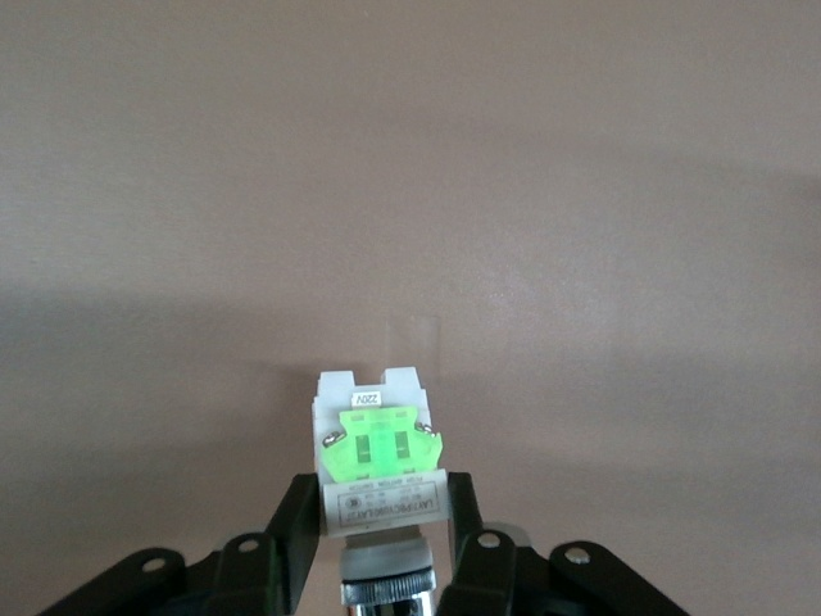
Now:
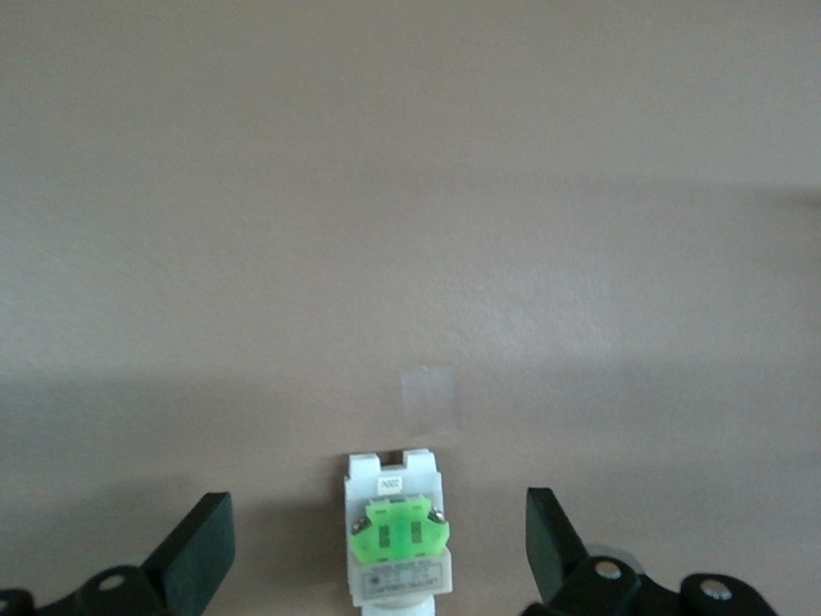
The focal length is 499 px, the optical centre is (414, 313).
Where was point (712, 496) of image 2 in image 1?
[688, 485]
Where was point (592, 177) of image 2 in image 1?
[614, 144]
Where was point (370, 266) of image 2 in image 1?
[369, 209]
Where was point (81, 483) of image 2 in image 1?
[72, 380]
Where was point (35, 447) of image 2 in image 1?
[34, 341]
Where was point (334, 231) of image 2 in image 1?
[337, 170]
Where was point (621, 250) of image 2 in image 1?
[633, 225]
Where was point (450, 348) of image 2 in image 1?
[440, 301]
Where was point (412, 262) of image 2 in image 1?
[412, 210]
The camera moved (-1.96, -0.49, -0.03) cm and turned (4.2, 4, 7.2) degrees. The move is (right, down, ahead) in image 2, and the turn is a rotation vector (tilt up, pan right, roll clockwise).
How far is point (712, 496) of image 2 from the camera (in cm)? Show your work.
Match in image 1: (688, 485)
Lens distortion: small
With the camera's turn undone = (688, 485) rotated by (-4.2, -4, -7.2) degrees = (672, 486)
Disparity in x = 672 - 712 = -40 px
Pixels from centre = 672 - 414 = 258 px
Depth = (focal length × move right - pixels from centre × move ahead) / disparity = (499 × (-1.96) - 258 × (-0.03)) / (-40) = (-978.04 - (-7.74)) / (-40) = -970.3 / (-40) = 24.3 cm
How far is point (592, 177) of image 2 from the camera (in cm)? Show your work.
Match in image 1: (614, 144)
Lens distortion: small
With the camera's turn undone = (614, 144) rotated by (-4.2, -4, -7.2) degrees = (551, 167)
Disparity in x = 551 - 592 = -41 px
Pixels from centre = 551 - 414 = 137 px
Depth = (focal length × move right - pixels from centre × move ahead) / disparity = (499 × (-1.96) - 137 × (-0.03)) / (-41) = (-978.04 - (-4.11)) / (-41) = -973.93 / (-41) = 23.8 cm
